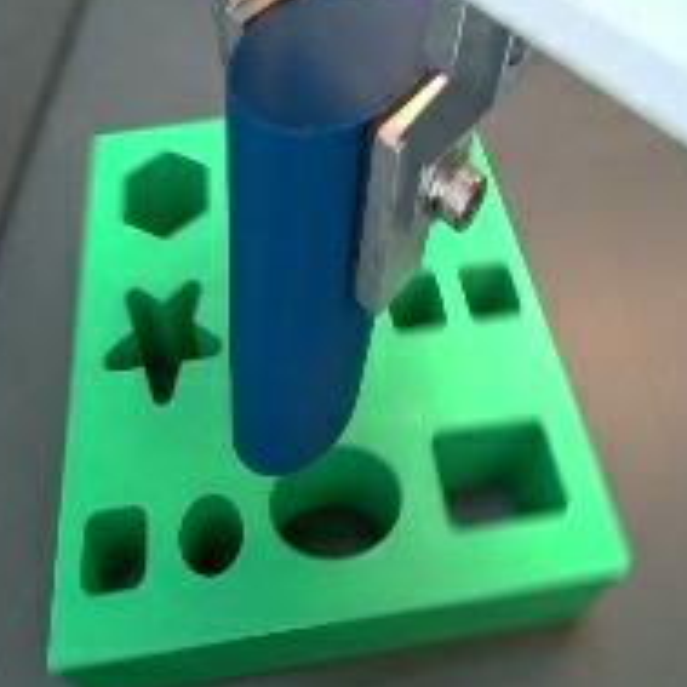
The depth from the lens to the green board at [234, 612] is 8.6 inches.
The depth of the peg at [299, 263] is 5.5 inches.
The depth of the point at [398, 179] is 4.7 inches.
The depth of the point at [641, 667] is 10.7 inches.
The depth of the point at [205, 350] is 11.3 inches.
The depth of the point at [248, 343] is 6.4 inches.
